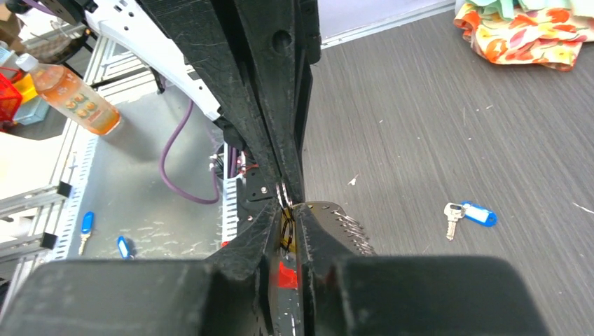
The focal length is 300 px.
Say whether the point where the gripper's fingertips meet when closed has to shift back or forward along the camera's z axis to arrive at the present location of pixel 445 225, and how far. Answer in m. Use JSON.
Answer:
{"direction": "forward", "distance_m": 0.266}

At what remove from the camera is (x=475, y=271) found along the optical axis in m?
0.034

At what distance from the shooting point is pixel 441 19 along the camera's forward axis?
1.926ft

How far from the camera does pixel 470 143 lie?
0.459 m

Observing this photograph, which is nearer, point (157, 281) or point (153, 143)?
point (157, 281)

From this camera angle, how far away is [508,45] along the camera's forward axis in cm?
46.7

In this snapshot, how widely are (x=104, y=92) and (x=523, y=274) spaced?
959 millimetres

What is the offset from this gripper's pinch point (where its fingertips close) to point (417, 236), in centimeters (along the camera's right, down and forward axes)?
(17.6, 7.3, 27.0)

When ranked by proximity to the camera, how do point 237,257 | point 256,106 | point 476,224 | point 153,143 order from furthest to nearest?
point 153,143
point 476,224
point 256,106
point 237,257

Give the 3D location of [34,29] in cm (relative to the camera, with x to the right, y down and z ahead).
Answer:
(-88.9, -48.9, 103.0)

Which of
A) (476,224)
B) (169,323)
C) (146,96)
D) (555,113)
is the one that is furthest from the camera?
(146,96)

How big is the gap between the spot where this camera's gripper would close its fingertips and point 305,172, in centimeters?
37.0

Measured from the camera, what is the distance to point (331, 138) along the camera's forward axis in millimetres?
533

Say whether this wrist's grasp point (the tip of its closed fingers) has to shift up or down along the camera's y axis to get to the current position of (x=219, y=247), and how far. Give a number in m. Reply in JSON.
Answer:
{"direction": "down", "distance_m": 0.106}

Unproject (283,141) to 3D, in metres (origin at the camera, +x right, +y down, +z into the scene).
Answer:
(-0.004, -0.014, 0.135)

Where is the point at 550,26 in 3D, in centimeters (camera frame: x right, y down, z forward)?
(40.0, -22.6, 46.7)

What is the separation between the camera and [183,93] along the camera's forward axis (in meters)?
0.705

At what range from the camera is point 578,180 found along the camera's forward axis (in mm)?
395

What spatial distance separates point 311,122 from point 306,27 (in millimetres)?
418

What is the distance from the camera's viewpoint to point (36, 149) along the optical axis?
1341 mm

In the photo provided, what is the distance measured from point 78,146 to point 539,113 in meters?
0.931

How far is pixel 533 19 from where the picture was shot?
47.5 centimetres

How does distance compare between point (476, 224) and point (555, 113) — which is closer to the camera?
point (476, 224)

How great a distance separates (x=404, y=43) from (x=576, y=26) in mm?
253

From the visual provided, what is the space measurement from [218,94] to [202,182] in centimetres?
47.1

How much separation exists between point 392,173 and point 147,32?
39.2cm
